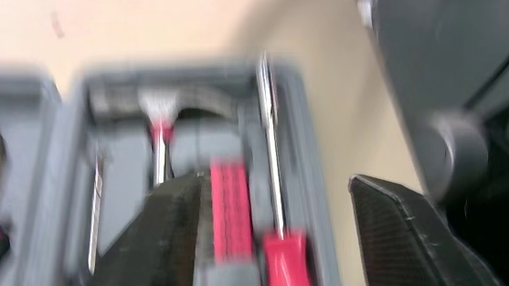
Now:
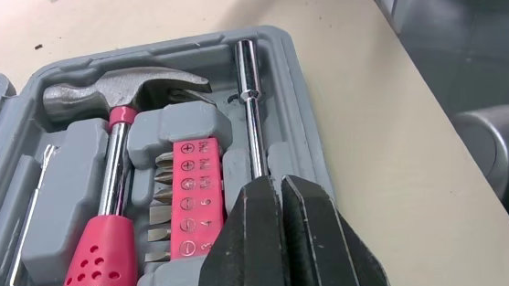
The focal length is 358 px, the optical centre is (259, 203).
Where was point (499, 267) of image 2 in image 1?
out of view
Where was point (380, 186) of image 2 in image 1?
hidden
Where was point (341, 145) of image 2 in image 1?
[344, 183]
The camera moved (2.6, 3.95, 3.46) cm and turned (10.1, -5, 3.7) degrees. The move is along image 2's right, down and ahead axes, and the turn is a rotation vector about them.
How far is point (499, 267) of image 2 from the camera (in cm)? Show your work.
Match in image 1: out of view, so can't triangulate
Depth ~ 10.3 cm
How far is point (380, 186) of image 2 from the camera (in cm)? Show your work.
Match in image 1: hidden, so can't triangulate
Depth ~ 12.4 cm
